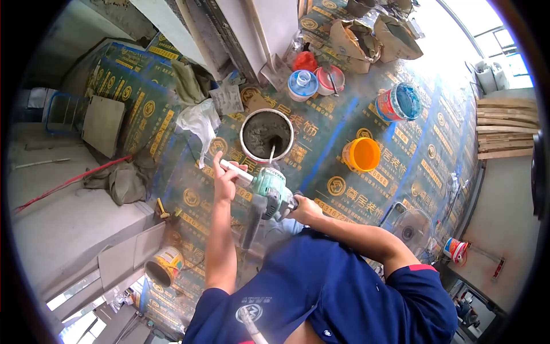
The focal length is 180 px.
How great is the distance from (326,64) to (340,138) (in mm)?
598

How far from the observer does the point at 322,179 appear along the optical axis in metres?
1.368

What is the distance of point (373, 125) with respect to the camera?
52.61 inches

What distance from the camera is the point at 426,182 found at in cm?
138.3

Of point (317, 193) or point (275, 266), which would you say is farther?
point (317, 193)

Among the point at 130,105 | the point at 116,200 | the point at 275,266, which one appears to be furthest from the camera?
the point at 130,105

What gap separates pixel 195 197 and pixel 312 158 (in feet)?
3.283

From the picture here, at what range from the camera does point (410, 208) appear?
142.6 centimetres

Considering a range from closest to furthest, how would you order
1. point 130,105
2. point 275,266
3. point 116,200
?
point 275,266
point 116,200
point 130,105

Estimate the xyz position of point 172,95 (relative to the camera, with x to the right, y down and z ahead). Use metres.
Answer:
(-0.920, -0.705, 1.226)

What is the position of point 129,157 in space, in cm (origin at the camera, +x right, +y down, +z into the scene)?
(-143.7, -18.0, 124.9)

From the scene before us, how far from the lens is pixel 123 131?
1190 mm

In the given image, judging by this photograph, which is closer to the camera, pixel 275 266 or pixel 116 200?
pixel 275 266

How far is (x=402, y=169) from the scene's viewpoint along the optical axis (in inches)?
54.14

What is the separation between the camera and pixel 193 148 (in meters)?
1.292

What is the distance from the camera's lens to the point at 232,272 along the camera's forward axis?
0.409 m

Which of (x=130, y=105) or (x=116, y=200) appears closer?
(x=116, y=200)

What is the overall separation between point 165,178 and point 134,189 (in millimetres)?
348

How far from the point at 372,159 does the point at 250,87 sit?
3.662 ft

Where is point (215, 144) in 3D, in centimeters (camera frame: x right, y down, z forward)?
(-48.7, -24.3, 131.5)

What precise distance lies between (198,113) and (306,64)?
92.6 centimetres

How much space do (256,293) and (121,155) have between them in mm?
1808

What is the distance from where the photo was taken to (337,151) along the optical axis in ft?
4.456
